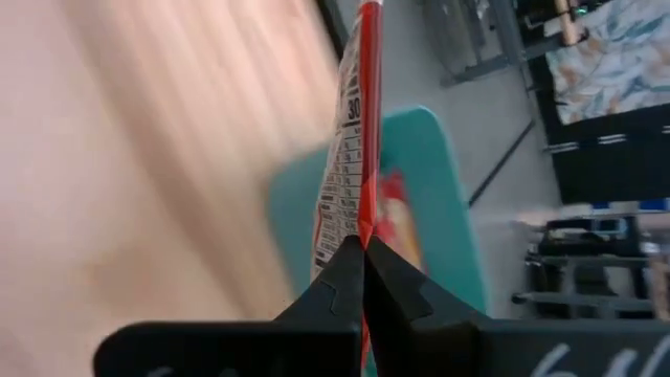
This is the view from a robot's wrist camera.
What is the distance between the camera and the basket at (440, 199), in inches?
15.0
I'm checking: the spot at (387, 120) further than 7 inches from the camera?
yes
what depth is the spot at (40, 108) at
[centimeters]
21.8
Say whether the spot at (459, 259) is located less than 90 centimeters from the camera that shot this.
yes
